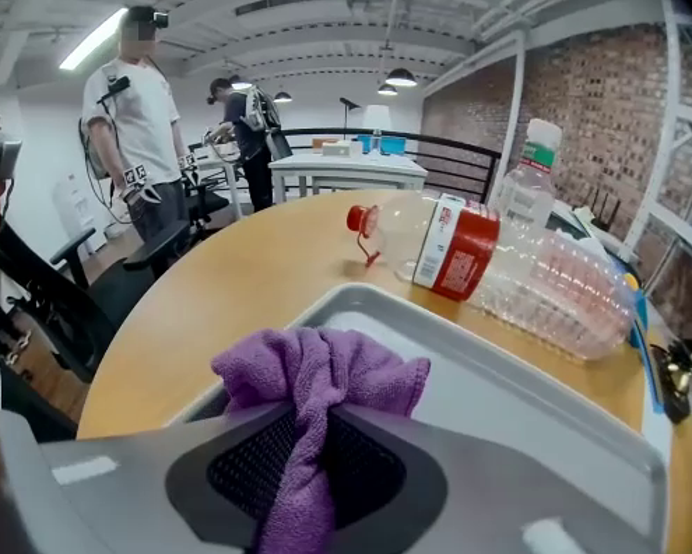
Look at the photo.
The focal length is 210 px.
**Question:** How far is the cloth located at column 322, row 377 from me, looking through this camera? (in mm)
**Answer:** 100

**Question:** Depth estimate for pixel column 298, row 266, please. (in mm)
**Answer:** 260

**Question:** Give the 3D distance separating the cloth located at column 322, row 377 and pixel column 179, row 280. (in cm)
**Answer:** 23.9

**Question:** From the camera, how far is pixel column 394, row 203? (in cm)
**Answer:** 22.6

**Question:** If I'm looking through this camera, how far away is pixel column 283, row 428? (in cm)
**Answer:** 8.1

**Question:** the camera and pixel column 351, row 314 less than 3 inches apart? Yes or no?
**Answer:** No.

